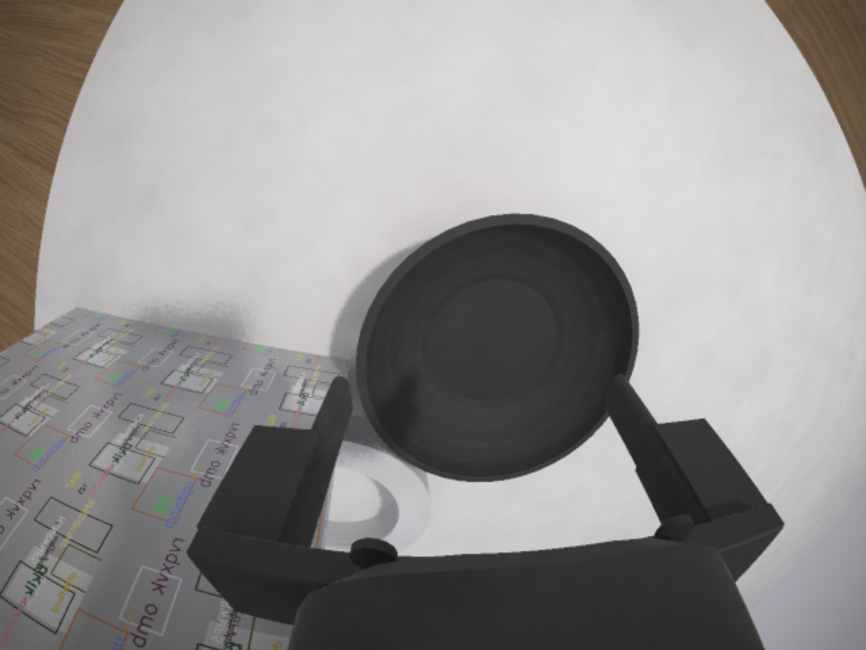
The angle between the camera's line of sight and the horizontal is 68°.
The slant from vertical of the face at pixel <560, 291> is 60°.
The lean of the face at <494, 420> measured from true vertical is 60°.
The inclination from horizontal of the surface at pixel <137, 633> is 90°.
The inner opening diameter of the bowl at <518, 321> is 5.1 in.
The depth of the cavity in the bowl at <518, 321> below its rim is 1.1 in.
